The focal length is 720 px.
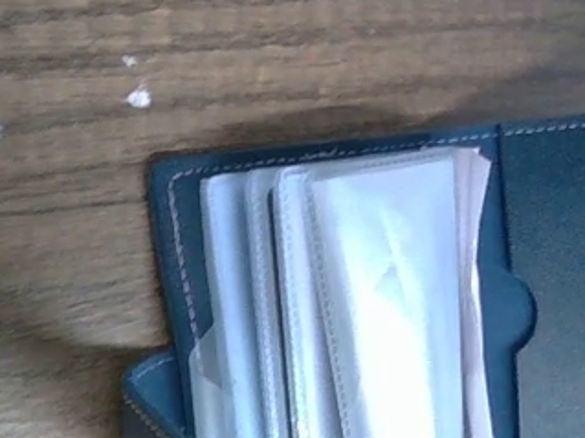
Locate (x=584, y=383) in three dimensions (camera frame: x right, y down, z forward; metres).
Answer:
(0.080, 0.046, 0.203)

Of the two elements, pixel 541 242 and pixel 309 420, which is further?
pixel 541 242

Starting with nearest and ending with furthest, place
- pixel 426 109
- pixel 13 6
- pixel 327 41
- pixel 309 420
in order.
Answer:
pixel 13 6 → pixel 309 420 → pixel 327 41 → pixel 426 109

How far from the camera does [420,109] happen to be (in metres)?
0.202

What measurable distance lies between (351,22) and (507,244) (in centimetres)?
7.2

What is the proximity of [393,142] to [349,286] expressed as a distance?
52mm

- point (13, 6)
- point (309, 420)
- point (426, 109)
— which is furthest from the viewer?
point (426, 109)

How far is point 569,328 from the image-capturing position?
0.663 ft

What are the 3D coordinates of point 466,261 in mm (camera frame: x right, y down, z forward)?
(43, 11, 183)

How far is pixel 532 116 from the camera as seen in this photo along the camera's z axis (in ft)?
0.754

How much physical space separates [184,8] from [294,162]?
0.043m

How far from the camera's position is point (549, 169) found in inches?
7.83

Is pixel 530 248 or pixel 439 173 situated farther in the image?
pixel 530 248

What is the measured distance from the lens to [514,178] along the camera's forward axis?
0.199m

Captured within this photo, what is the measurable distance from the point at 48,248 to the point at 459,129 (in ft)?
0.372

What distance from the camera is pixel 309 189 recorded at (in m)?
0.154

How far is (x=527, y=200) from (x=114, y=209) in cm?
11.1

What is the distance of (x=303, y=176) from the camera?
0.155 metres

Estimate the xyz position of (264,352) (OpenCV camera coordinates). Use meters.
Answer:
(-0.006, 0.029, 0.156)

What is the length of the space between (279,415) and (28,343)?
57 mm

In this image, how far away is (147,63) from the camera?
154mm

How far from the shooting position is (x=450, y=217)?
0.583 ft

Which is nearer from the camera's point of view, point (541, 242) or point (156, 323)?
point (156, 323)
